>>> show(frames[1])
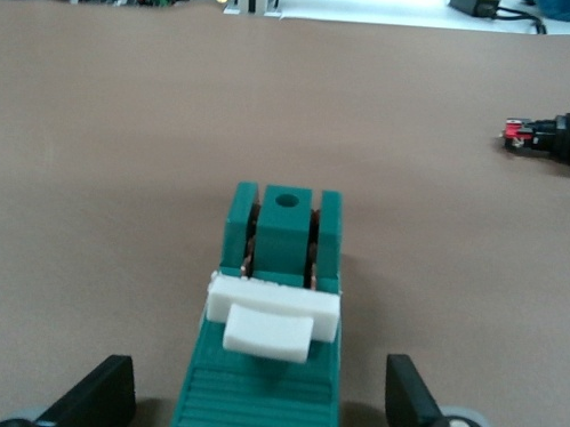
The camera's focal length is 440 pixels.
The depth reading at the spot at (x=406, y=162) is thirty centimetres.
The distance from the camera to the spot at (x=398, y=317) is nineteen centimetres.
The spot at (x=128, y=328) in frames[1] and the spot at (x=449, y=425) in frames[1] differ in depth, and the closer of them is the spot at (x=449, y=425) in frames[1].
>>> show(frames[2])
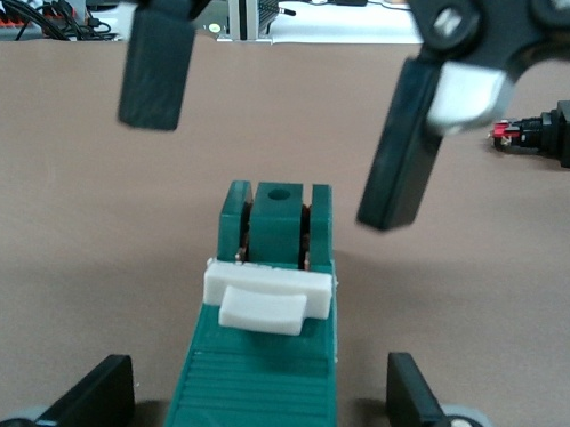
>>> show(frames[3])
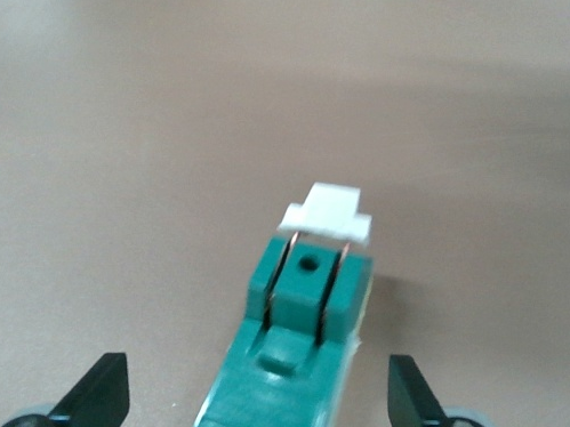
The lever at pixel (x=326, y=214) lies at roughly twenty centimetres from the camera.
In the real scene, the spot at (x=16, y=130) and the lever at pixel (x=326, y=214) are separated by twenty-nine centimetres, point to point.
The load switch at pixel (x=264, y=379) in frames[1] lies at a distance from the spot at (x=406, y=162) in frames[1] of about twenty-one centimetres.
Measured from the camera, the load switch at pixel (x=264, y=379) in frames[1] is twelve centimetres away.
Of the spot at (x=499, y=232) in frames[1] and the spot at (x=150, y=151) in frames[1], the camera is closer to the spot at (x=499, y=232) in frames[1].
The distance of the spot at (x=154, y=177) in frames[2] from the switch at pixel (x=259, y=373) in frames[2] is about twenty centimetres.
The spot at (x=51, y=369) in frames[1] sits sixteen centimetres from the camera.
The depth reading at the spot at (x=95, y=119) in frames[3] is thirty-six centimetres.
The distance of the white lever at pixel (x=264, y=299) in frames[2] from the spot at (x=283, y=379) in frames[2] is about two centimetres.
